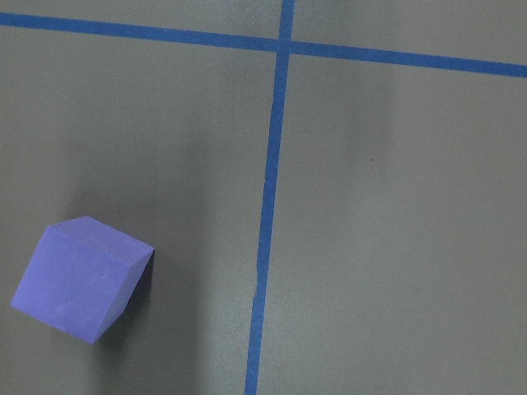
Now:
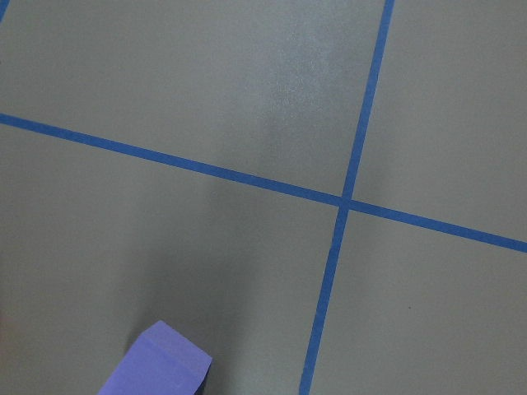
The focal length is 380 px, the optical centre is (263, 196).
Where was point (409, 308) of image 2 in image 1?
[371, 159]
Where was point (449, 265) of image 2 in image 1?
[414, 103]
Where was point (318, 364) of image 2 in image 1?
[275, 237]
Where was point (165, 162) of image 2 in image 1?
[51, 27]
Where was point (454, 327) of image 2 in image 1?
[424, 173]
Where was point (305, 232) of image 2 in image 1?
[240, 89]
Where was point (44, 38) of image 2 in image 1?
out of view
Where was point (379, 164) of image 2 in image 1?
out of view
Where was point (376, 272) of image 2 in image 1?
[330, 125]
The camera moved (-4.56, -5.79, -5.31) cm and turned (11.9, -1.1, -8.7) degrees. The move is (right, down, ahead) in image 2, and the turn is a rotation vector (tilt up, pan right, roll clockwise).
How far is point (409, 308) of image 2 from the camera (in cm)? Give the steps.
Match in image 1: (371, 159)
Lens distortion: small
With the camera's turn undone = (371, 159) rotated by (-11.9, 1.1, 8.7) degrees = (378, 256)
Shift in y = 256 - 308 = -52 px
Pixels from centre = 256 - 196 = 60 px
Depth = (focal length * move down - pixels from centre * move ahead) / shift = (380 * (-5.79) - 60 * (-5.31)) / (-52) = (-2200.2 - (-318.6)) / (-52) = -1881.6 / (-52) = 36.2 cm
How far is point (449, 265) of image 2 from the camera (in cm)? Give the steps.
Match in image 1: (414, 103)
Lens distortion: small
With the camera's turn undone = (414, 103) rotated by (-11.9, 1.1, 8.7) degrees = (425, 207)
Shift in y = 207 - 265 = -58 px
Pixels from centre = 207 - 196 = 11 px
Depth = (focal length * move down - pixels from centre * move ahead) / shift = (380 * (-5.79) - 11 * (-5.31)) / (-58) = (-2200.2 - (-58.41)) / (-58) = -2141.79 / (-58) = 36.9 cm
